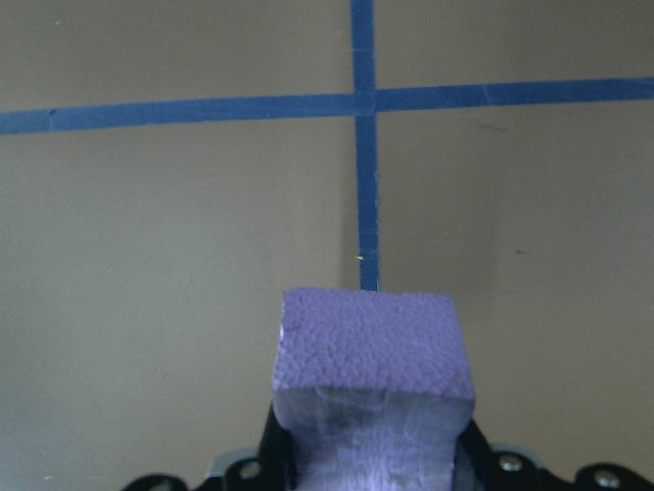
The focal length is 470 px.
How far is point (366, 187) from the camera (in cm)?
22.7
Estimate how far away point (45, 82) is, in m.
0.209
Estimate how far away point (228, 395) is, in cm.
25.9
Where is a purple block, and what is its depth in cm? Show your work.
Position in the image: (373, 394)
Opposite edges: (273, 389), (472, 389)
Size in the image = 472 − 273 = 199 px
Real size ≈ 5.2 cm
Depth = focal length × real size / size in the image = 470 × 5.2 / 199 = 12.3 cm
